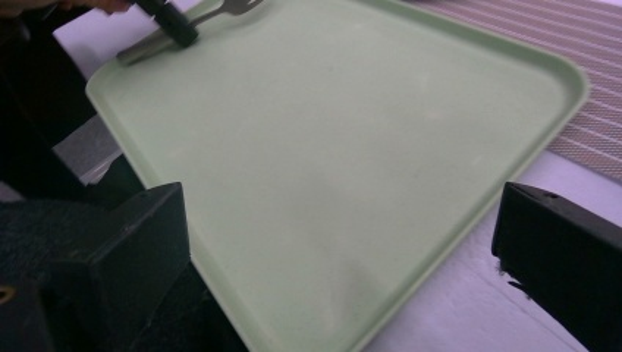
### Depth of the spot at pixel (x=464, y=335) from the viewer?
[A] 29.0 inches [B] 13.3 inches [C] 63.0 inches [D] 6.1 inches
[D] 6.1 inches

### Between the spot at pixel (x=468, y=131) and the spot at pixel (x=382, y=57), which is at greater depth?
[A] the spot at pixel (x=382, y=57) [B] the spot at pixel (x=468, y=131)
[A] the spot at pixel (x=382, y=57)

### Depth estimate for the tray at (x=572, y=72), please.
[A] 3.8 inches [B] 8.2 inches
[B] 8.2 inches

### Is the distance from the camera to the spot at pixel (x=423, y=330) smaller than the distance from the camera to the spot at pixel (x=342, y=140)?
[A] Yes [B] No
[A] Yes

### Report the point-to-point distance between the tray at (x=572, y=72) and the spot at pixel (x=329, y=107).
[A] 6.5 inches [B] 11.5 inches [C] 36.8 inches [D] 20.6 inches
[A] 6.5 inches

### Distance, the spot at pixel (x=464, y=335) to the spot at pixel (x=294, y=100)?
[A] 7.9 inches [B] 16.4 inches
[A] 7.9 inches

### Using depth, how far is the spot at pixel (x=382, y=57) from the spot at pixel (x=342, y=140)?
[A] 6.1 inches [B] 18.3 inches [C] 3.5 inches [D] 10.6 inches
[C] 3.5 inches

